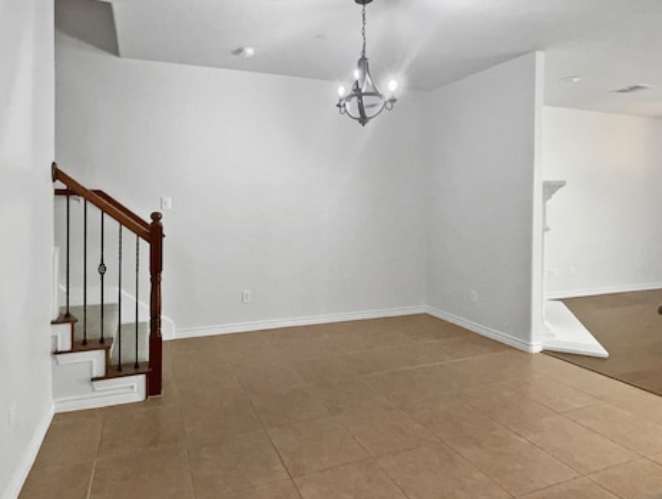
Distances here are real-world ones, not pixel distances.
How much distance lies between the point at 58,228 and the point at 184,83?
5.85ft

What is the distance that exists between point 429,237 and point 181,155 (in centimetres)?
298

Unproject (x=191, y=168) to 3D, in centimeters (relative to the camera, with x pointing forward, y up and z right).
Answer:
(467, 80, -138)

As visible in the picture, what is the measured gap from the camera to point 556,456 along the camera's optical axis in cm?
237

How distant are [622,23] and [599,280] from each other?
436cm

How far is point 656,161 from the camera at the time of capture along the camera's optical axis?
699 cm

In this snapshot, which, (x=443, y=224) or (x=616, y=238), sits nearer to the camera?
(x=443, y=224)

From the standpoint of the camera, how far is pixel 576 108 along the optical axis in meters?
6.38

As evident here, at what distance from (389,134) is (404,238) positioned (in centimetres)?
126

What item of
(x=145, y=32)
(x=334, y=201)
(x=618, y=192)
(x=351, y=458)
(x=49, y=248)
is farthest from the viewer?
(x=618, y=192)

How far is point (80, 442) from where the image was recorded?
2.62 m

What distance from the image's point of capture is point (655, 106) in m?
6.17

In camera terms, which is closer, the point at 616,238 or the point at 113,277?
the point at 113,277

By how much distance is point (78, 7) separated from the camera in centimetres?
365

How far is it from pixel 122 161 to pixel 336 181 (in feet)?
7.11

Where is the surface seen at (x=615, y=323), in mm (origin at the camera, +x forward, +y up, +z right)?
(5093, -841, 3240)

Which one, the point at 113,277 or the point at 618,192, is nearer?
the point at 113,277

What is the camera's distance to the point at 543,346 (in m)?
4.16

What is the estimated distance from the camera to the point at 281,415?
2956 mm

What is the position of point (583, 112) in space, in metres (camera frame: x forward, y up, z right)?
(6.50, 1.97, 3.65)

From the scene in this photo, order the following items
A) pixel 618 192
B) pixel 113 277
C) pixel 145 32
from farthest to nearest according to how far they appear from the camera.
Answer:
pixel 618 192, pixel 113 277, pixel 145 32

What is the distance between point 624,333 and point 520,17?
11.0 ft

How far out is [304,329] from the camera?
5013 millimetres
